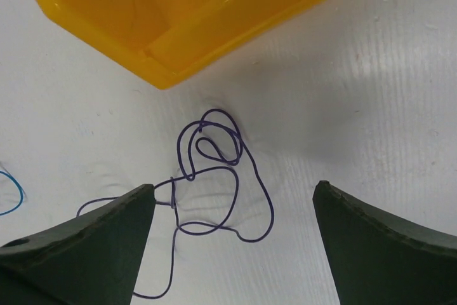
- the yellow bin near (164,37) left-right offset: left: 3.2 cm
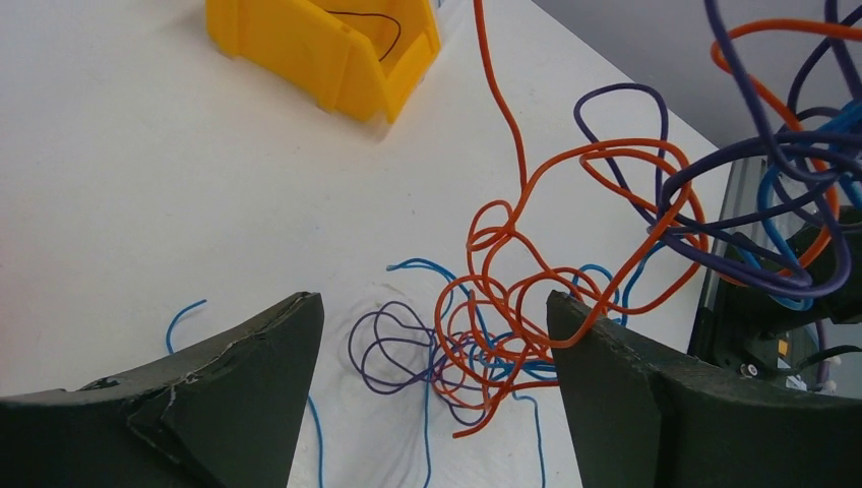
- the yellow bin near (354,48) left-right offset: left: 5.7 cm
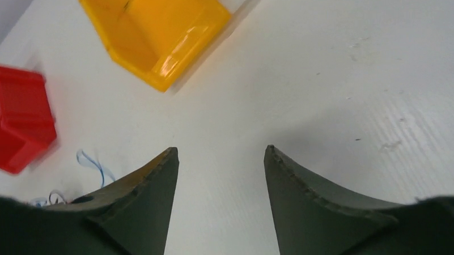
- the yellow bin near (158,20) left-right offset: left: 8.4 cm
